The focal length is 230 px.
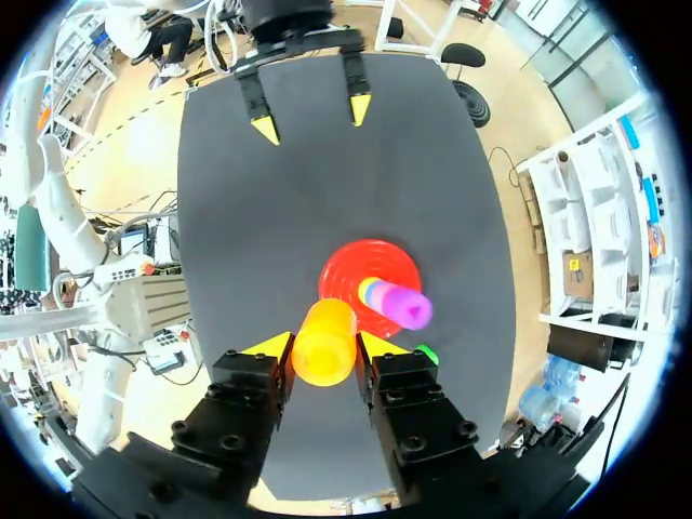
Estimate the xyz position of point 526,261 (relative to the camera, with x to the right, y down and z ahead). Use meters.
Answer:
(1.293, 0.059, 1.126)

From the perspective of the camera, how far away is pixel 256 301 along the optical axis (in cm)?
37.8

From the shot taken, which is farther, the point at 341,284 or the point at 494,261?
the point at 494,261

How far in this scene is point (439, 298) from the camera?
384mm

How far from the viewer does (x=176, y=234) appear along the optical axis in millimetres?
798

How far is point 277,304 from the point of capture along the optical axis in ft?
1.243

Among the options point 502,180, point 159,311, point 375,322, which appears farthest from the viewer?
point 502,180

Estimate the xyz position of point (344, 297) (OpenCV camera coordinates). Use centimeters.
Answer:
(1.8, 7.2, 35.9)

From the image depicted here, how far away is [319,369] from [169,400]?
1.699 m

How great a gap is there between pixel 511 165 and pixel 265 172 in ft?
5.471

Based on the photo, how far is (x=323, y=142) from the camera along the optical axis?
1.300 feet

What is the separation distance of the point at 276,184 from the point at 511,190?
61.12 inches

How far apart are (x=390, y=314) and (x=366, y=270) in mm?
165

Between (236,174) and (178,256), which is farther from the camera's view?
(178,256)

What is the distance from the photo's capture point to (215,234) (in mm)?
383

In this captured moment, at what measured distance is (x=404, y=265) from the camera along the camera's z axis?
0.366 meters

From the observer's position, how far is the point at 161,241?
77.1 cm

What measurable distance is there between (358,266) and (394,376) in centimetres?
29.2

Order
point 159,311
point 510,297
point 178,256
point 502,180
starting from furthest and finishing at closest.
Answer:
point 502,180, point 178,256, point 159,311, point 510,297

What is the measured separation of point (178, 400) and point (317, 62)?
1.797 m

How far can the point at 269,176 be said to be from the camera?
39.0cm

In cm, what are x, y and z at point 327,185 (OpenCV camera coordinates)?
(-1.0, -11.8, 39.2)

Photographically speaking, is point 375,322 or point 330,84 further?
point 330,84
